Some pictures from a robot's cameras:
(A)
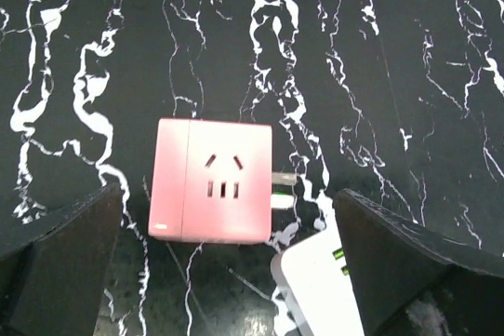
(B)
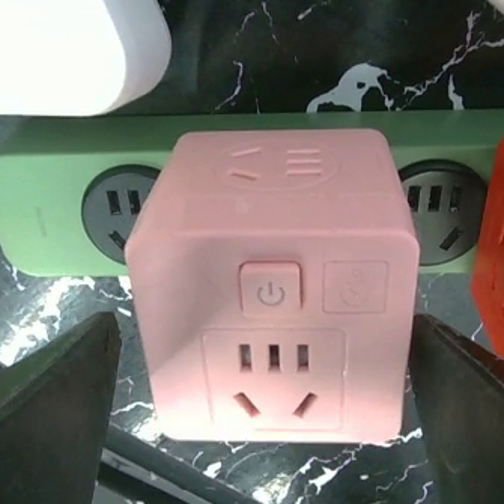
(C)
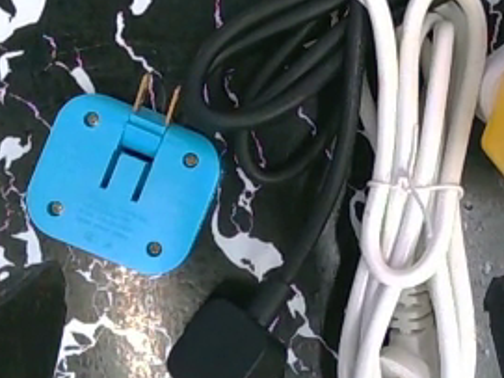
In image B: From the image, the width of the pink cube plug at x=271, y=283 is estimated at 59mm.
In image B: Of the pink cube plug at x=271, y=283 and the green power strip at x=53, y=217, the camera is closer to the pink cube plug.
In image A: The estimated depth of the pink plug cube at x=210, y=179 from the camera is 179mm.
